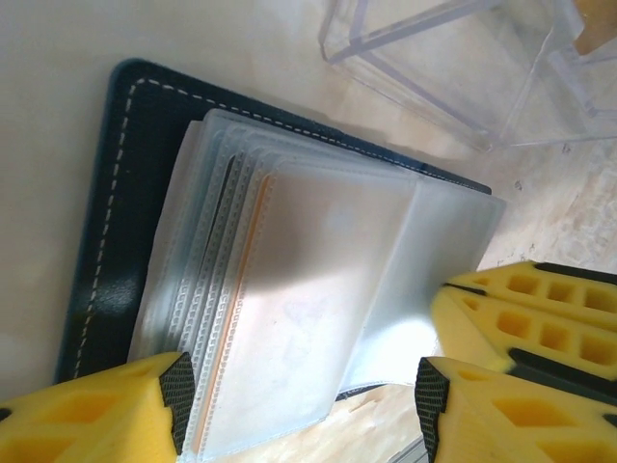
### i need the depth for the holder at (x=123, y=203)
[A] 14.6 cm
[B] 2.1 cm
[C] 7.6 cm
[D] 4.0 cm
[C]

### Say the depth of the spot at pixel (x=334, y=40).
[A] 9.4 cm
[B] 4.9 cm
[A]

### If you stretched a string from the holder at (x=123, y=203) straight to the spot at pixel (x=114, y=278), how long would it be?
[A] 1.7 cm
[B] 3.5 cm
[A]

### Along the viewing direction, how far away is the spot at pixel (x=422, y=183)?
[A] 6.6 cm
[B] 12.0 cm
[B]

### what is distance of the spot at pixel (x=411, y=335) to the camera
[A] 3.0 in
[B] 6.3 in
[B]

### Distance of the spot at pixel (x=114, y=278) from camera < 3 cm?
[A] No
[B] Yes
[A]

